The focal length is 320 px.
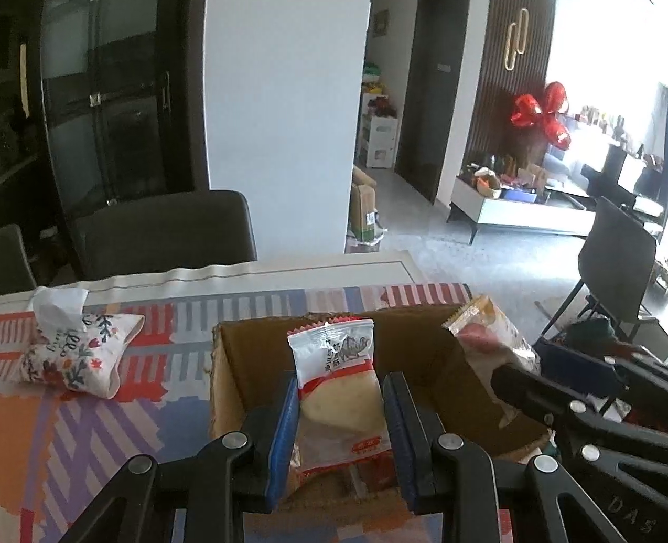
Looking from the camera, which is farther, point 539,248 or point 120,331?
point 539,248

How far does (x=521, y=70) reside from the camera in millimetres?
1773

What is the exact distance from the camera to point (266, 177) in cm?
125.8

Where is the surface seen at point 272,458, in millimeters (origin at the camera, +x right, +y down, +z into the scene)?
(-16, 47, 72)

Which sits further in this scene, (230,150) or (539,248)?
(539,248)

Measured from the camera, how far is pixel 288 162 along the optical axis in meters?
1.244

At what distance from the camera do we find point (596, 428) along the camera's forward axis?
0.073 metres

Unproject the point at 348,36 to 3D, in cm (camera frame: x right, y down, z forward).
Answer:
(4.7, -89.3, 98.3)

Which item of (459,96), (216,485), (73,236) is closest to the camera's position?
(216,485)

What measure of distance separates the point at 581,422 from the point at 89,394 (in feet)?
1.609

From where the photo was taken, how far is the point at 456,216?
2409 mm

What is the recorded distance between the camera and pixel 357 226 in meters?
1.542

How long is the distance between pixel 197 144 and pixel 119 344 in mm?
971

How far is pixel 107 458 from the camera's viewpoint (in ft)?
0.837

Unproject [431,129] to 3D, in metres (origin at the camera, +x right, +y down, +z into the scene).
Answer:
(0.911, -1.367, 2.776)

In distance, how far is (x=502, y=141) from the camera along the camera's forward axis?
2.151 metres

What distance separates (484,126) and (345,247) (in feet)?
5.020

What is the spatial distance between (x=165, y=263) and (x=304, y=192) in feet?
2.818

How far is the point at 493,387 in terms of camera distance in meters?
0.128

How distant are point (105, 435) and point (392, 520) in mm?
341

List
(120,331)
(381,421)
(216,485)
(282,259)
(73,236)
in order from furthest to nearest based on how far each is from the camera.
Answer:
(73,236), (282,259), (120,331), (381,421), (216,485)

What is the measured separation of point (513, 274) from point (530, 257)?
0.403 metres

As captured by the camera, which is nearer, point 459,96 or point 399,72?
point 459,96
